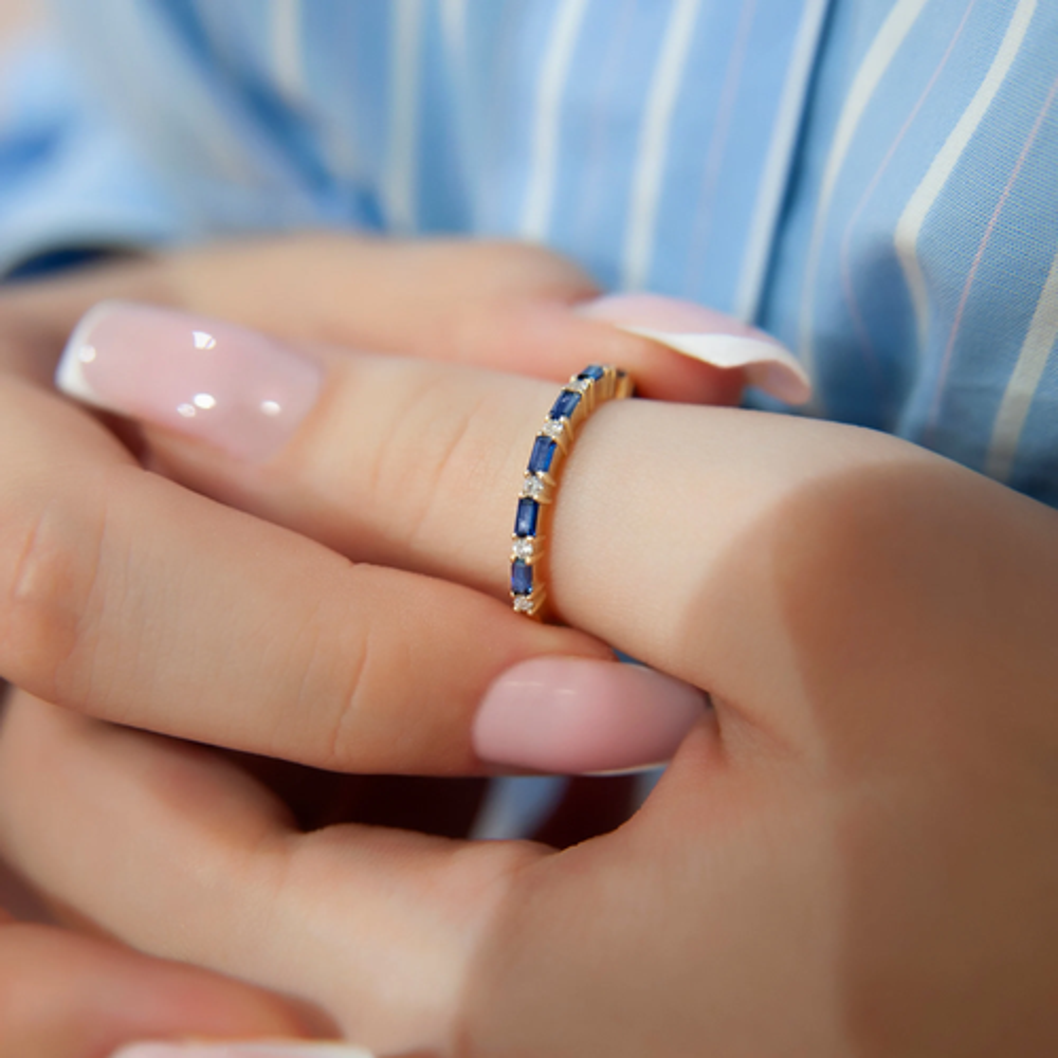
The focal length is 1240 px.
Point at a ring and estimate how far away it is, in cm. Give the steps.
Pixel: (549, 477)
Endpoints: (515, 612), (593, 365)
Size in pixels = sqrt((593 - 515)**2 + (612 - 365)**2) = 259 px
True size ~ 1.8 cm
Distance = focal length * true size / size in pixels = 1240 * 1.8 / 259 = 8.6 cm
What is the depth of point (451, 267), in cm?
11.1
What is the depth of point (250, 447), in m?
0.093
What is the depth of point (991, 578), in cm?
7.6
